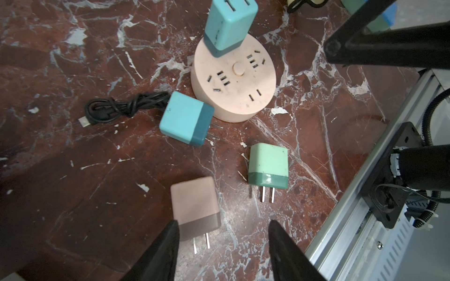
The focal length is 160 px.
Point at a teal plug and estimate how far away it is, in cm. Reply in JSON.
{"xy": [232, 14], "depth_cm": 13.2}
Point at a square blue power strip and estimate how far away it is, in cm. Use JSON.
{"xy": [185, 123], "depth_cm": 15.2}
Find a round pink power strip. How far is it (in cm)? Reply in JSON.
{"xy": [233, 81], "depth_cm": 17.5}
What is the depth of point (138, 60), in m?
0.175
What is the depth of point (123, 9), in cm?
17.9
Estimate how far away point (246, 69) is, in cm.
18.4
